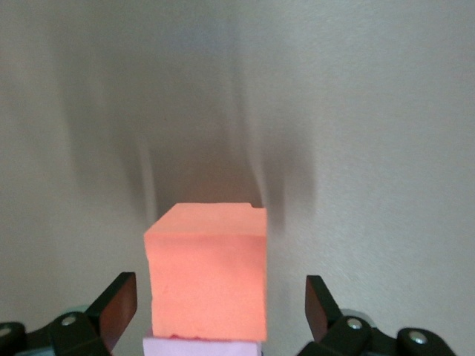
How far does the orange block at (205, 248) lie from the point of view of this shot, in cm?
Roughly 13.8 cm.
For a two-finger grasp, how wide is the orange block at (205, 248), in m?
I'd say 0.057 m.
